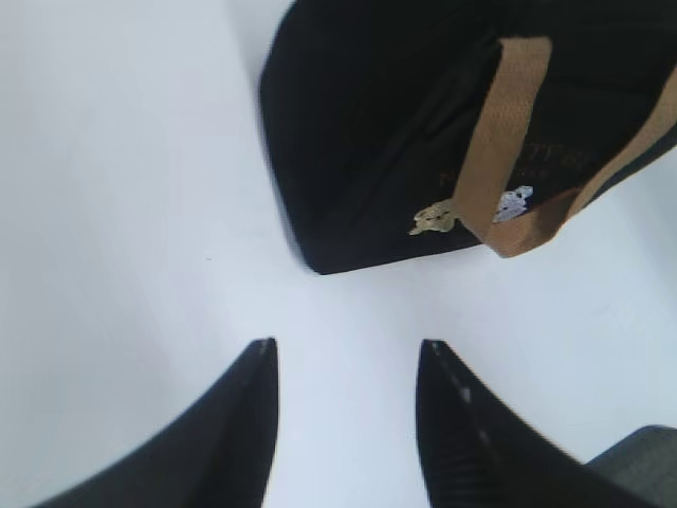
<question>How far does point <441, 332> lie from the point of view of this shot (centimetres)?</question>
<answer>29.3 centimetres</answer>
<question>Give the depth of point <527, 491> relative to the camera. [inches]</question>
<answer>2.6 inches</answer>
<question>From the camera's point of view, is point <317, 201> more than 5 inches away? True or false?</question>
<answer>true</answer>
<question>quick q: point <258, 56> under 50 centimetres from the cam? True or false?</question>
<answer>true</answer>
